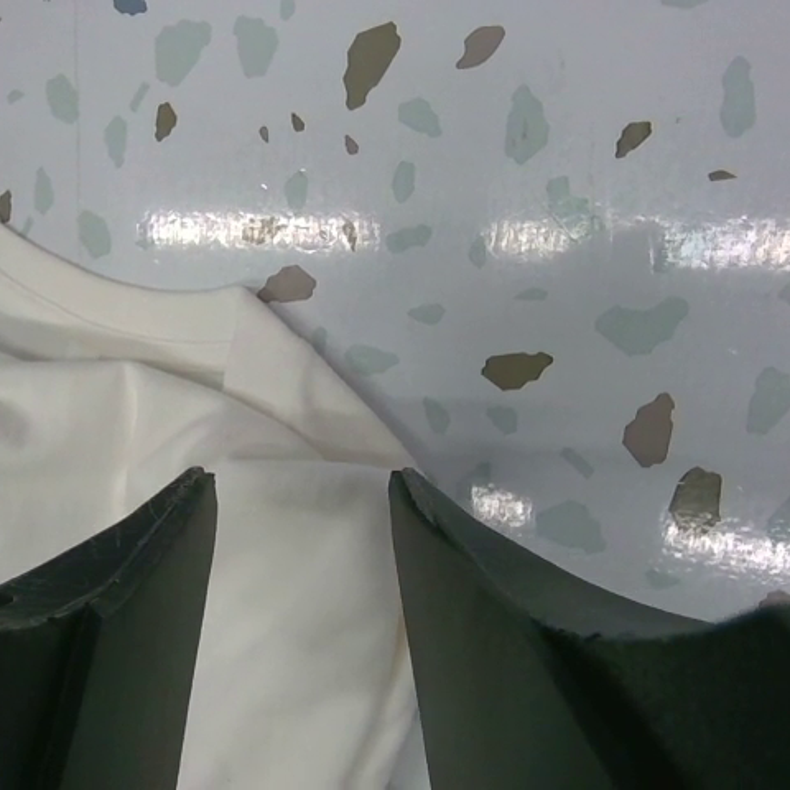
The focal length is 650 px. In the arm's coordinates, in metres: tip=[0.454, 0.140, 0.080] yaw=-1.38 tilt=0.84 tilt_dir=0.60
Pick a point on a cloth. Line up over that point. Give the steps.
Cloth: pixel (5, 395)
Where the gripper would land: (376, 441)
Gap right in the image ≈ -0.131 m
Gap up in the image ≈ 0.010 m
Image right, in the arm's axes = (cos(yaw), sin(yaw)) = (cos(-1.38), sin(-1.38)) = (0.190, -0.982)
Image up, in the arm's axes = (-sin(yaw), cos(yaw)) = (0.982, 0.190)
Move = gap right * image right + gap up * image up = -0.131 * (0.190, -0.982) + 0.010 * (0.982, 0.190) = (-0.015, 0.131) m
Target = tip + move = (0.454, 0.140) + (-0.015, 0.131) = (0.439, 0.271) m
Length of the move = sqrt((-0.015)^2 + 0.131^2) = 0.132 m
Lined up before moving (within 0.02 m)? 0.132 >= 0.02, so no
